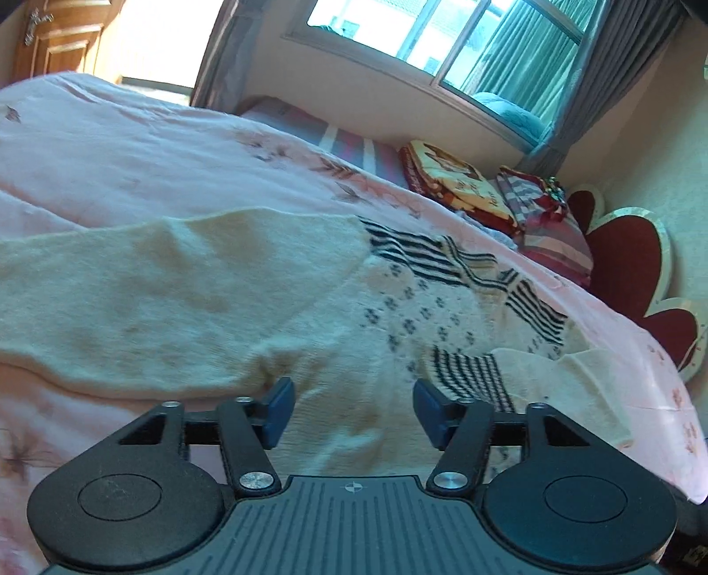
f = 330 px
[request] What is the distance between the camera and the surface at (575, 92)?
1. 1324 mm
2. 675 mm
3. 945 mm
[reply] 1. 1324 mm
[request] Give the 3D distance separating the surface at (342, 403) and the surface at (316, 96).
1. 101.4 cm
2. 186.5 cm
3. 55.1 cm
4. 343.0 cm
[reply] 2. 186.5 cm
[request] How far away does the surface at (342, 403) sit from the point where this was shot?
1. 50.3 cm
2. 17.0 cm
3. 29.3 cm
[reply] 2. 17.0 cm
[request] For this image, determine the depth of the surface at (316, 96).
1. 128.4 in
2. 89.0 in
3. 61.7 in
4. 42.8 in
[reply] 3. 61.7 in
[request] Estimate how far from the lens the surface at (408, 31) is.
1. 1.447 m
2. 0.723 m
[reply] 1. 1.447 m
